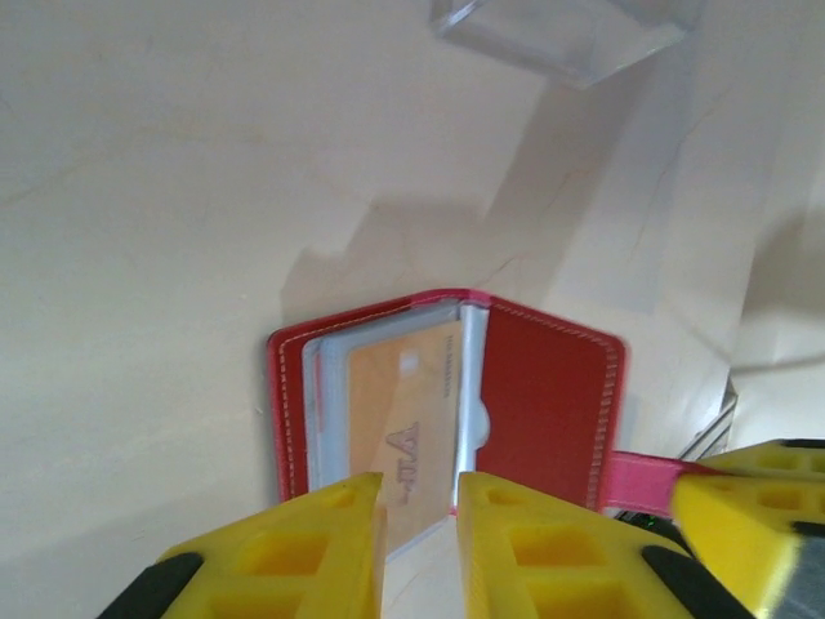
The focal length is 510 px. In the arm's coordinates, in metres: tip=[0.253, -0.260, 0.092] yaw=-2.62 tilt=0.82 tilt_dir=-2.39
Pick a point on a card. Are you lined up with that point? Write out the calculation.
Card: at (402, 379)
Where the gripper would land if it went straight down: (232, 384)
Offset right in the picture ≈ 0.054 m
Offset up in the picture ≈ -0.013 m
Picture right, in the arm's axes = (cos(yaw), sin(yaw)) = (cos(-2.62), sin(-2.62)) = (-0.867, -0.498)
Picture up, in the arm's axes = (-sin(yaw), cos(yaw)) = (0.498, -0.867)
Move = offset right × picture right + offset up × picture up = 0.054 × (-0.867, -0.498) + (-0.013) × (0.498, -0.867) = (-0.053, -0.016) m
Target = tip + move = (0.253, -0.260) + (-0.053, -0.016) = (0.200, -0.276) m
Distance to move = √((-0.053)² + (-0.016)²) = 0.055 m
Lined up (within 0.02 m)? 0.055 ≥ 0.02, so no
